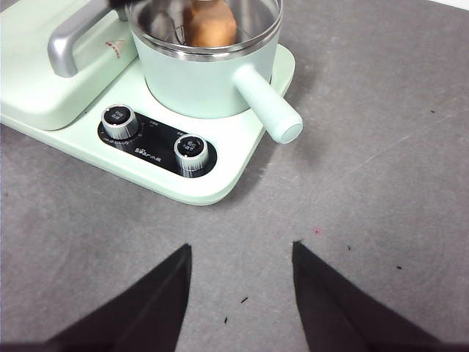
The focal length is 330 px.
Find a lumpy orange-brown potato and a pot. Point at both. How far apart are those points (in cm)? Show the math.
Lumpy orange-brown potato: pixel (209, 20), depth ≈ 33.5 cm
Pot: pixel (217, 82), depth ≈ 32.4 cm
Gap in the image plane ≈ 6.6 cm
Depth gap = 33.5 - 32.4 = 1.1 cm
Distance = sqrt(gap in the image plane^2 + depth gap^2) = sqrt(6.6^2 + 1.1^2) = 6.7 cm
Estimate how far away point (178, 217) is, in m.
0.367
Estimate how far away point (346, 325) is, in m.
0.073
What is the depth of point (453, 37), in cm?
56.3
